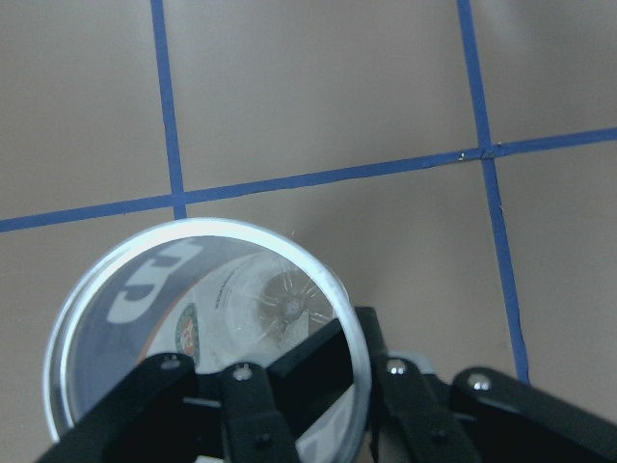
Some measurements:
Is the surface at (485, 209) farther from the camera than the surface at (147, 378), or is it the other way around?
The surface at (485, 209).

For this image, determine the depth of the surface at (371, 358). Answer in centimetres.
12.9 centimeters.

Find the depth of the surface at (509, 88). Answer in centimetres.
35.2 centimeters.

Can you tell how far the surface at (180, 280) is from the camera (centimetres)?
18.4 centimeters.

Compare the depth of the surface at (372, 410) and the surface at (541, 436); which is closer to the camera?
The surface at (541, 436).

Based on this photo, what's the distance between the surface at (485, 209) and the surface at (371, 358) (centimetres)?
25.0 centimeters.

